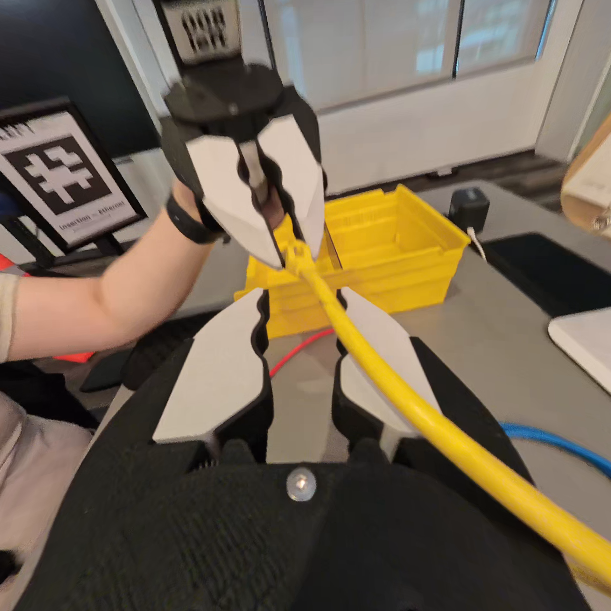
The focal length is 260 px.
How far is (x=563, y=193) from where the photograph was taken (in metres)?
0.246

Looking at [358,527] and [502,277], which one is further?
[502,277]

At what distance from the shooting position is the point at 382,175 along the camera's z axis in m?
2.691

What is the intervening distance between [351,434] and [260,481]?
32 millimetres

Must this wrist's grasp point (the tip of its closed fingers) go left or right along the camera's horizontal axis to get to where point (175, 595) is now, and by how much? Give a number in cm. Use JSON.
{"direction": "left", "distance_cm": 1.8}

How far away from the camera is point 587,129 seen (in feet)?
7.700

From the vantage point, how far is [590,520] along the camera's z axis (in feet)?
0.600

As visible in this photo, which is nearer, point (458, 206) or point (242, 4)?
point (458, 206)

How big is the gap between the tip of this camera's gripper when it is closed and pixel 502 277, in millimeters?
375

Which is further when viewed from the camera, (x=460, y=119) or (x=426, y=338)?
(x=460, y=119)

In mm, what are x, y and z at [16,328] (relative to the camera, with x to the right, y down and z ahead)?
(-348, 28, 308)

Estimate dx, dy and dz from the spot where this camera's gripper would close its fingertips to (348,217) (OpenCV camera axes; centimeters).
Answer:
(8.0, -15.3, 32.2)

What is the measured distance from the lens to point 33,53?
0.933m

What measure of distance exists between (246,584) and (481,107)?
3.439 metres

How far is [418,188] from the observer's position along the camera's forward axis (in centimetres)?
254.3

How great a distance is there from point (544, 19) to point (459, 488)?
367.4 centimetres

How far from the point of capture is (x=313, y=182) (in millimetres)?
140

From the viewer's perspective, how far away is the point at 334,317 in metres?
0.089

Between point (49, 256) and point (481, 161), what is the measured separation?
151.24 inches

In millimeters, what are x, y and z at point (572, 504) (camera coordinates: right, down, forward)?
(199, 148, 191)

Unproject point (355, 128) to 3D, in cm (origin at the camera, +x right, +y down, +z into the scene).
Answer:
(46.8, -166.9, 241.1)

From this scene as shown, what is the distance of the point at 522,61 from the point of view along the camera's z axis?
2243 millimetres

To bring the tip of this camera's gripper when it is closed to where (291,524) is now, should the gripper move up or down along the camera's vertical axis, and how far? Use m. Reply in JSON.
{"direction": "down", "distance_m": 0.045}

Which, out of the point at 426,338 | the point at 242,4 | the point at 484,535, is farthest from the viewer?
the point at 242,4

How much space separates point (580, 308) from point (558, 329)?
0.182 feet

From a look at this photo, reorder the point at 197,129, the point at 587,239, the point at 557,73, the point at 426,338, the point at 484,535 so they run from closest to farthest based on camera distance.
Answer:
the point at 484,535 < the point at 197,129 < the point at 426,338 < the point at 587,239 < the point at 557,73

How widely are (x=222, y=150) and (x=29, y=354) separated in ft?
1.278
